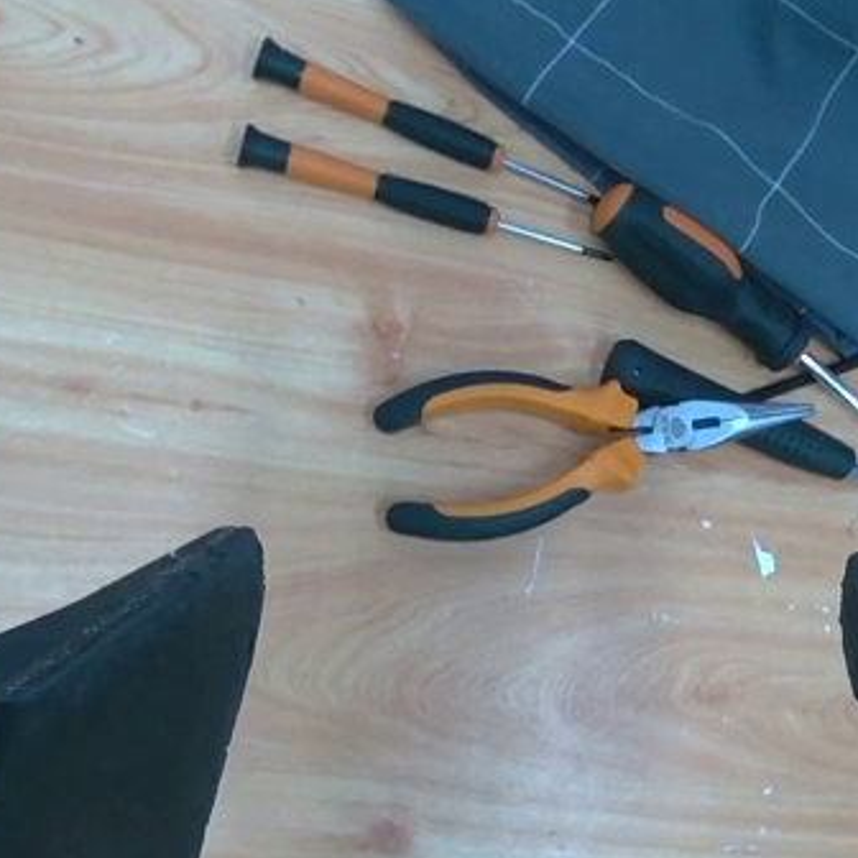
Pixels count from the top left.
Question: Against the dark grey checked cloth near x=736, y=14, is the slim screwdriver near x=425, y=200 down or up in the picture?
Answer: down

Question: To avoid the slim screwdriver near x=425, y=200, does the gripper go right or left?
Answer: right

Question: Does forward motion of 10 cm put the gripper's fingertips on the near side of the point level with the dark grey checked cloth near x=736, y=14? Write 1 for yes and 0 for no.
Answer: 1

